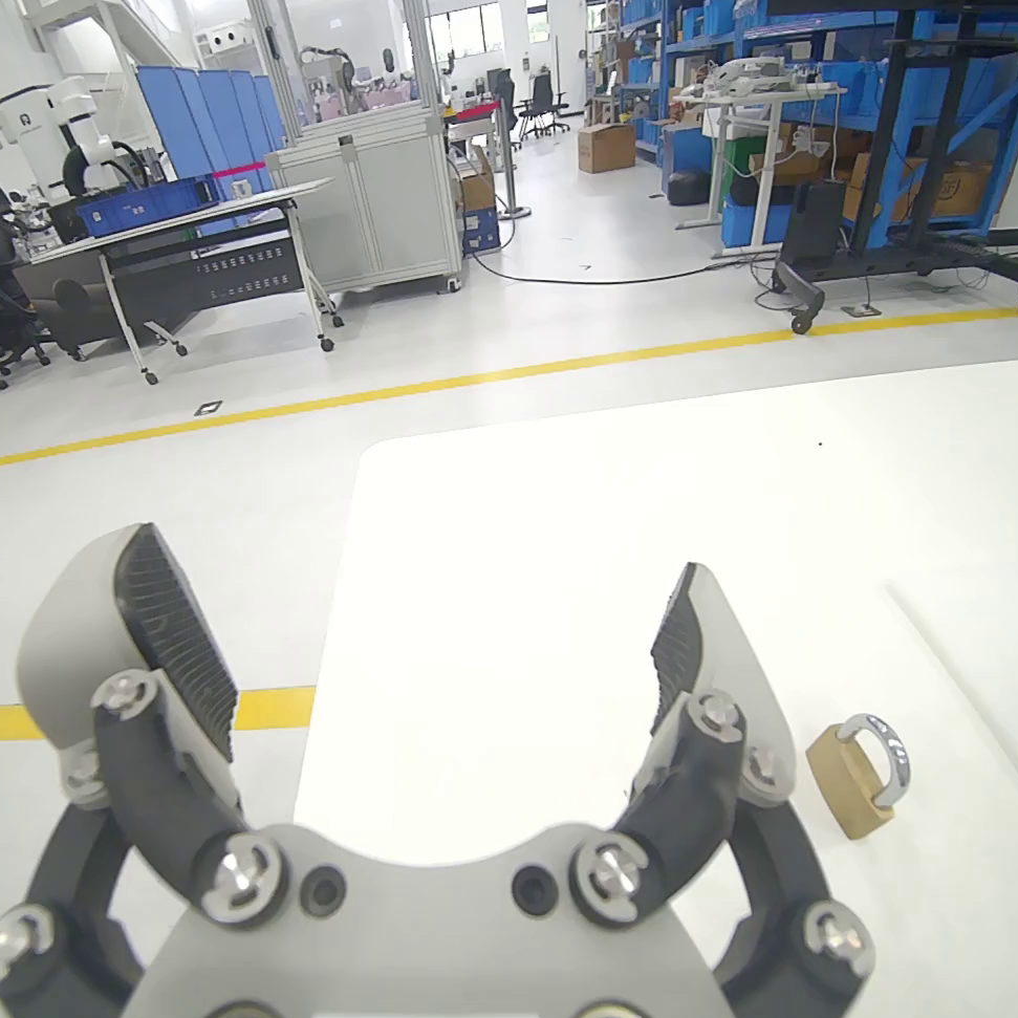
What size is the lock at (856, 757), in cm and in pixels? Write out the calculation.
Real size: about 4.4 cm
Endpoints: (839, 723), (888, 821)
Size in pixels = sqrt((888 - 839)^2 + (821 - 723)^2) = 110 px
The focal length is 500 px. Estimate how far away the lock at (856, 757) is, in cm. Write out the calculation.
Depth = focal length * real size / size in pixels = 500 * 4.4 / 110 = 20.0 cm
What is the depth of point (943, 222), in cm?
223.9
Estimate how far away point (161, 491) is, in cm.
183.3
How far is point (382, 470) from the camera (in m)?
0.494
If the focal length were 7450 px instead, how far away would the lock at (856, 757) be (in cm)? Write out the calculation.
Depth = focal length * real size / size in pixels = 7450 * 4.4 / 110 = 298.0 cm
